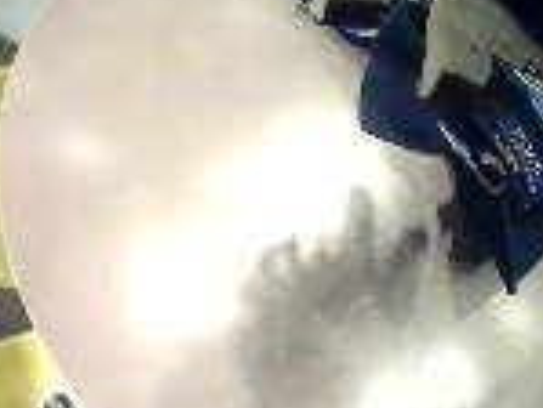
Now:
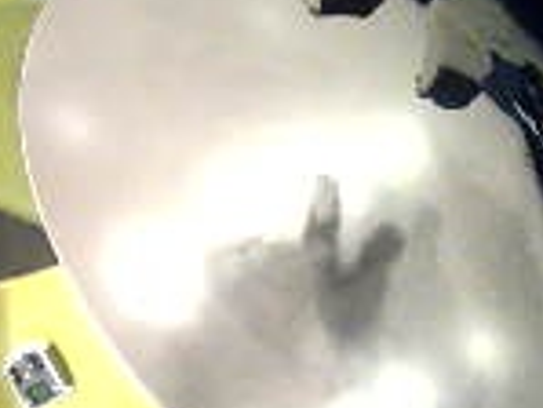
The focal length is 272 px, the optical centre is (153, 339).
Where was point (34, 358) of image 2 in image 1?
[63, 399]
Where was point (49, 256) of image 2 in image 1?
hidden
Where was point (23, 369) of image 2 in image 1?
out of view
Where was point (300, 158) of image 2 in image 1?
[212, 278]
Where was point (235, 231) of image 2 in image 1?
[166, 345]
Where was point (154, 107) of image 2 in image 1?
[98, 238]
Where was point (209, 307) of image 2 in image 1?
[156, 401]
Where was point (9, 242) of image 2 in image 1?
hidden
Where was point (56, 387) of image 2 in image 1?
out of view
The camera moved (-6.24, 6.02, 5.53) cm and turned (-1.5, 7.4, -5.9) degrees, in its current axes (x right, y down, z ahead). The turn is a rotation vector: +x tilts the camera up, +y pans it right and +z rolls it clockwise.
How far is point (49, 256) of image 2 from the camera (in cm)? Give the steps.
Same point in image 1: hidden, so can't triangulate
Depth ≈ 116.1 cm
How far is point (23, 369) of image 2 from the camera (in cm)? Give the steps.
Same point in image 1: out of view, so can't triangulate
Depth ≈ 60.0 cm
